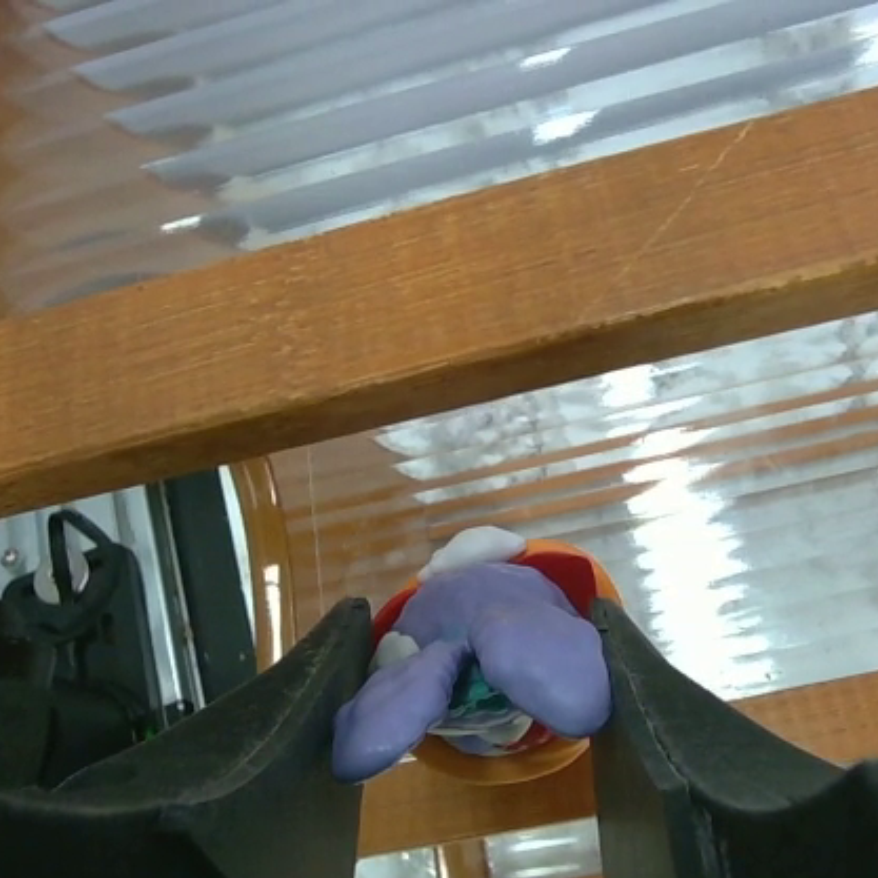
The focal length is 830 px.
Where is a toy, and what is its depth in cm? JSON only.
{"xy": [489, 657], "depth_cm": 11.0}
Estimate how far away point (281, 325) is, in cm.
8.2
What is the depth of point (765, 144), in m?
0.08
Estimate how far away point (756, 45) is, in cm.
43.9
